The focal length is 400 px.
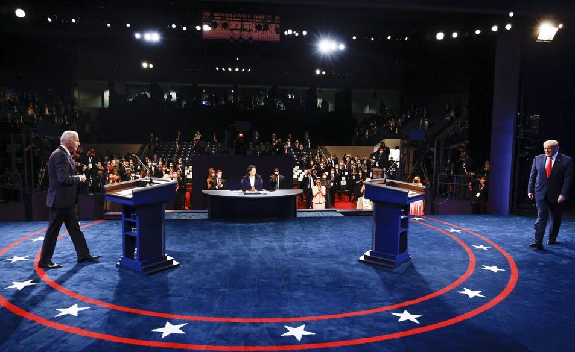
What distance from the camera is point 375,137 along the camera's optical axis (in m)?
23.6

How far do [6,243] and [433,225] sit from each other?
832 centimetres

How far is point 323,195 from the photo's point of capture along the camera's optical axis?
457 inches

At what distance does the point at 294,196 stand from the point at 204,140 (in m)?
16.2

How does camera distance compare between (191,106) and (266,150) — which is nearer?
(266,150)

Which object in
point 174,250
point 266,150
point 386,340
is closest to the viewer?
point 386,340

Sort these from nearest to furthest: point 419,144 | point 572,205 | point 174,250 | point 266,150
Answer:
point 174,250 < point 572,205 < point 419,144 < point 266,150

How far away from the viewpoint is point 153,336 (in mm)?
3767

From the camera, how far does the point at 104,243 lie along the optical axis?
7.13 m

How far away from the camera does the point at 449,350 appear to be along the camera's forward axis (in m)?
3.54

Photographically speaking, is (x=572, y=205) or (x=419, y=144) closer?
(x=572, y=205)

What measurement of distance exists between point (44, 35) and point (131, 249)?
20.2 meters

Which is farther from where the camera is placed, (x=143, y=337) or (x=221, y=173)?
(x=221, y=173)

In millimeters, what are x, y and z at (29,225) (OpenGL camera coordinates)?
(-5440, -1049, -8512)

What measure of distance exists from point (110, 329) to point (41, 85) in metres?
22.9

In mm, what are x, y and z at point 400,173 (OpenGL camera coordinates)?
(3243, 60, -11570)

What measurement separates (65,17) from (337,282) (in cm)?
1508

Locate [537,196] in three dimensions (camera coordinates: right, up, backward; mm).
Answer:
(4360, -363, -6994)

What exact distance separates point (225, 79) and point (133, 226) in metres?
23.1

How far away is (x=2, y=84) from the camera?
20.6m

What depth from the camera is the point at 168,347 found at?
3.55m

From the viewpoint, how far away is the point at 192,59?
2731 cm

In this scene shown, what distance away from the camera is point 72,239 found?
5.93 metres
